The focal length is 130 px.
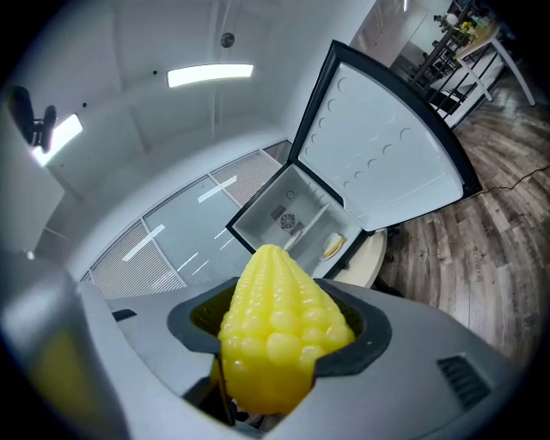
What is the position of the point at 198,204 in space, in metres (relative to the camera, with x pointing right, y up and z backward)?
(-1.048, 0.157, -1.609)

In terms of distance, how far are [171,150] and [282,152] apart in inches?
88.43

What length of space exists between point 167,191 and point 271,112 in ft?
9.209

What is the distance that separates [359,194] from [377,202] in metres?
0.065

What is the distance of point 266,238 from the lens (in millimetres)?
723

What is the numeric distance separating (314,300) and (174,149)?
2.819 metres

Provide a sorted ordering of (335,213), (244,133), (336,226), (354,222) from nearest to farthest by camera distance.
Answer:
(354,222) < (335,213) < (336,226) < (244,133)

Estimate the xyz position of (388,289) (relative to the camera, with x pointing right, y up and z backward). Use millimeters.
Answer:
(892, -577, -755)

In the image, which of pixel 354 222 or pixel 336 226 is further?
pixel 336 226

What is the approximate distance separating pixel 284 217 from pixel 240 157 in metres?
1.939

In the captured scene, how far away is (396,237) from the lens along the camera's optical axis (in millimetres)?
1019

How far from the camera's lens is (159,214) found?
1.381m

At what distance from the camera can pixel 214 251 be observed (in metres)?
1.416

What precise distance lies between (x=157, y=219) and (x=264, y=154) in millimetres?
2121

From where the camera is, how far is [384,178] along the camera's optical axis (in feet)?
0.968

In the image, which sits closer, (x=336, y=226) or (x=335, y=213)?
(x=335, y=213)

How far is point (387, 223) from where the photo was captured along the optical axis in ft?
1.096

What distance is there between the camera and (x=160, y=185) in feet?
5.001

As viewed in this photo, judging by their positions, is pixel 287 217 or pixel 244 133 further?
pixel 244 133

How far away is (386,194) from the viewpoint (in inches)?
12.57

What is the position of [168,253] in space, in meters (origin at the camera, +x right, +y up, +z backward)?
(-1.257, -0.429, -1.238)

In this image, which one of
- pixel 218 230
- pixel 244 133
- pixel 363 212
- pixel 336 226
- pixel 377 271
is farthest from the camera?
pixel 244 133

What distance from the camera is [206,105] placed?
166.0 cm
